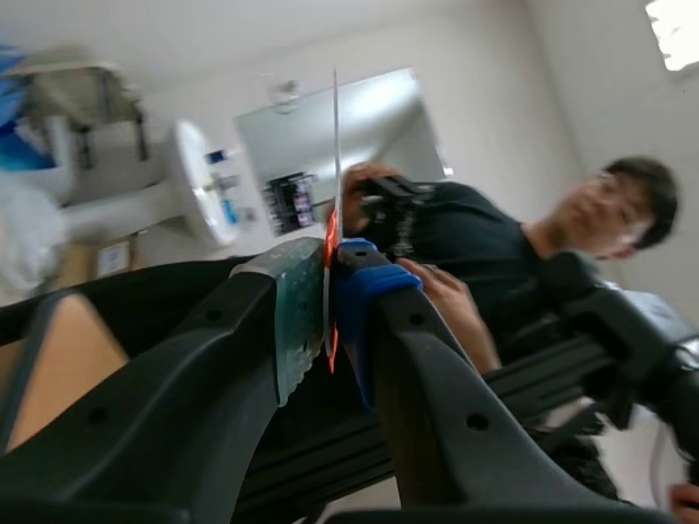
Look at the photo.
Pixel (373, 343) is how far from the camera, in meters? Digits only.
0.096
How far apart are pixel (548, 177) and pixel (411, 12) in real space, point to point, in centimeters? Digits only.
98.8
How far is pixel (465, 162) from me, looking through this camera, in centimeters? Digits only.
237.5
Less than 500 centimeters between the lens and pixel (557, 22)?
Yes.
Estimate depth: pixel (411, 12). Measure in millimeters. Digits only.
2207
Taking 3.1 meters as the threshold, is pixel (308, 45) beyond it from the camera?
No.
